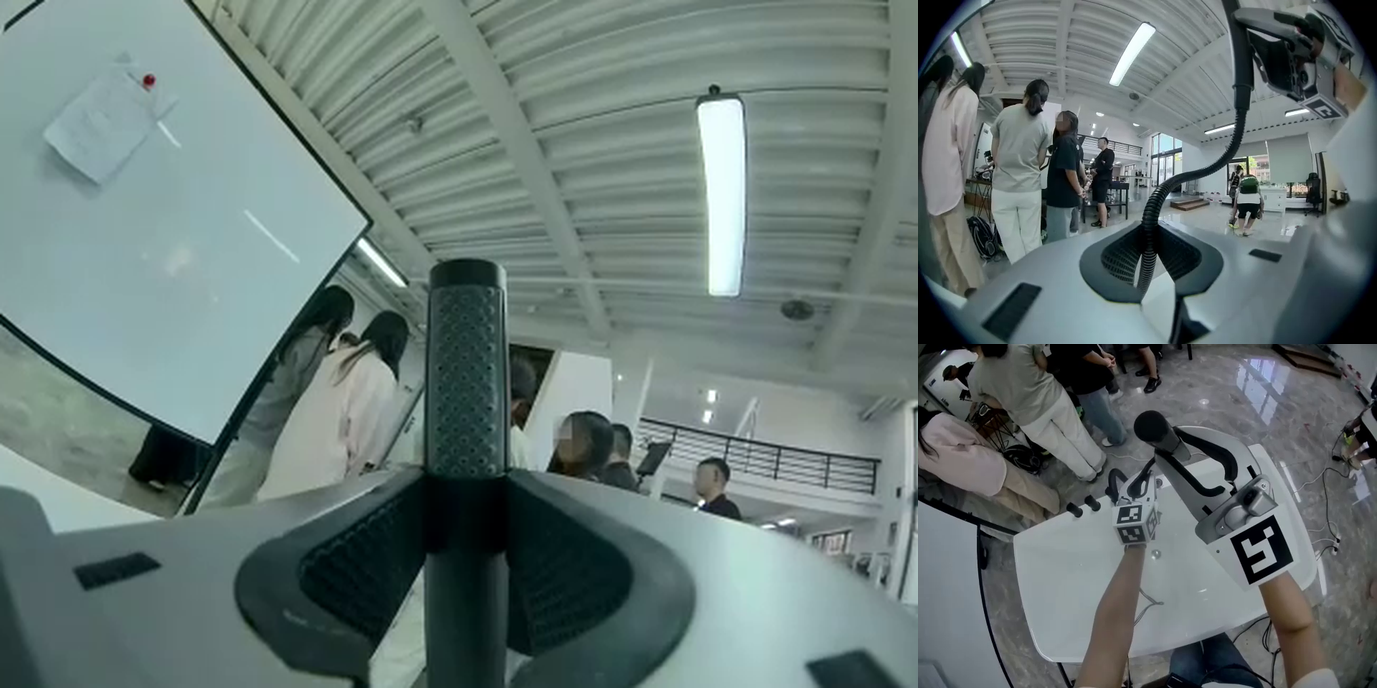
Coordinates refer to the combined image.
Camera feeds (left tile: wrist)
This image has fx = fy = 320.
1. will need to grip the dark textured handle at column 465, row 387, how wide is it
about 2.6 cm
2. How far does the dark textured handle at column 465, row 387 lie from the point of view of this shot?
about 9.7 cm
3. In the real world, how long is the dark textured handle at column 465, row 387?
about 7.0 cm
